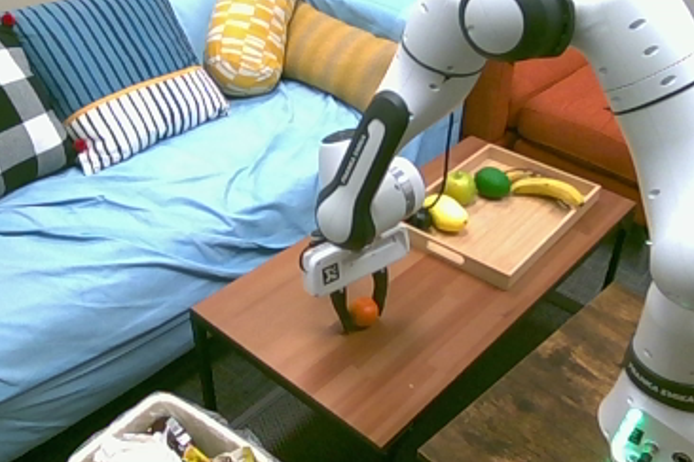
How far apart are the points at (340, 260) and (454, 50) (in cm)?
43.5
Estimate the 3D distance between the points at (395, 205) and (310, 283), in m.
0.218
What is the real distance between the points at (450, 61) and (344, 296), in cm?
48.2
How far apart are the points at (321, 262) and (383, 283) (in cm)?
15.2
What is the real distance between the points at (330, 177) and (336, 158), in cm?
3.3
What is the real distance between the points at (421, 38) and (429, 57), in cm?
2.5
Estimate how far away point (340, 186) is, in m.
1.034
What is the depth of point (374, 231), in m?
1.046
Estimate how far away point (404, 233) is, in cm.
126.8
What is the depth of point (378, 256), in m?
1.258
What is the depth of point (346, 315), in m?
1.269
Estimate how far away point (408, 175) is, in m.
1.102
